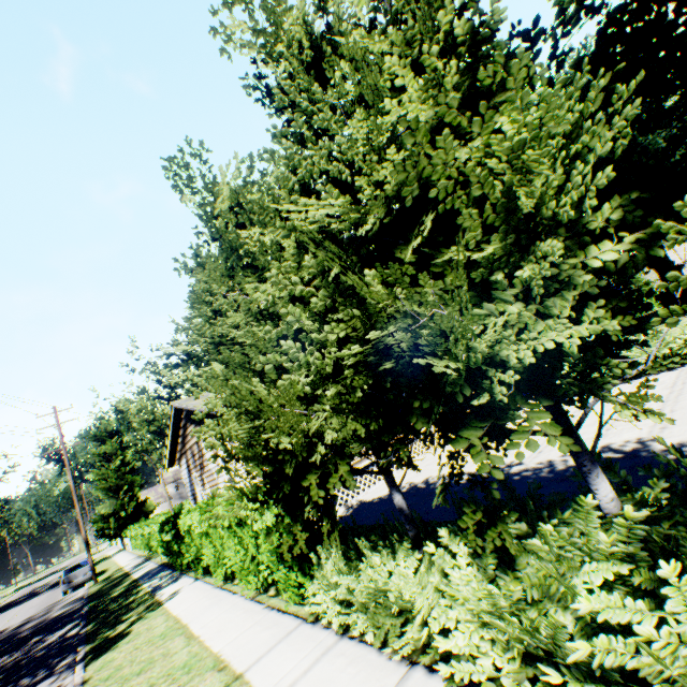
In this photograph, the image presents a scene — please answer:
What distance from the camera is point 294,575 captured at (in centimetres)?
640

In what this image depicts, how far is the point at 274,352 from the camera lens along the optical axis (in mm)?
3805

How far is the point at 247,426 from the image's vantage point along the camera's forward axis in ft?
13.6

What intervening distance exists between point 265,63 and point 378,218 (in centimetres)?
248

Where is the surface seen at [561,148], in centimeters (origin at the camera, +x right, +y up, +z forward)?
(141, 125, 221)

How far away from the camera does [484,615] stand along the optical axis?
310cm

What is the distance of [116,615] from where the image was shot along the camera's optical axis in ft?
37.8

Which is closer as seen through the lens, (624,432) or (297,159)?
(297,159)

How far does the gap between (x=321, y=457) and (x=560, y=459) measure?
21.7 feet

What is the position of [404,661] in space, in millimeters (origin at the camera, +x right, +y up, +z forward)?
(684, -3590, 3875)

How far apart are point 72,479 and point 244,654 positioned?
24.1 metres

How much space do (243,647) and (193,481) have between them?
1315 cm

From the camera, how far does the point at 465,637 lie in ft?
10.6

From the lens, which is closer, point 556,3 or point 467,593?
point 556,3

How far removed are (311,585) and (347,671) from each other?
1.93 metres

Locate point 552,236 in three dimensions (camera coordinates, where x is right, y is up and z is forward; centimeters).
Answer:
(143, 73, 236)

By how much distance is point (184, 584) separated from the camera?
458 inches

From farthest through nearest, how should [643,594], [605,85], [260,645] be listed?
[260,645] > [643,594] > [605,85]

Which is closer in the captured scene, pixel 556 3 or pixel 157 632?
pixel 556 3

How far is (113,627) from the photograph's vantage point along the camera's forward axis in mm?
10297

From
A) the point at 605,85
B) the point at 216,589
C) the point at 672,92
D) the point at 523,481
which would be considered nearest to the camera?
the point at 605,85

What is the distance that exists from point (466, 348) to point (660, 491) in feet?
7.76

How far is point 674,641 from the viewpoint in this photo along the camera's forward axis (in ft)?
6.72
